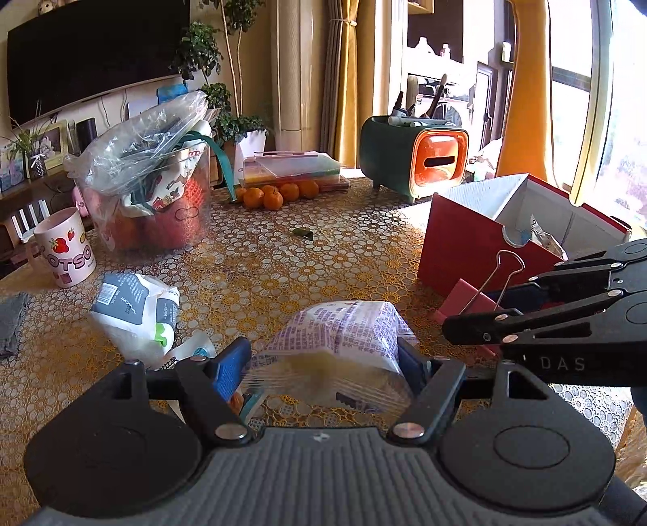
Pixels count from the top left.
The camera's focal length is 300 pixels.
Query: How far is the table located at (283, 275) away from the surface at (405, 357)? Roughly is fine.
Result: about 260 mm
Query: What's the depth of the table located at (283, 275) in this frame? Roughly is fine.
Result: about 360 mm
Query: what depth is the surface at (426, 34) at
Roughly is fine.
Result: about 1667 mm
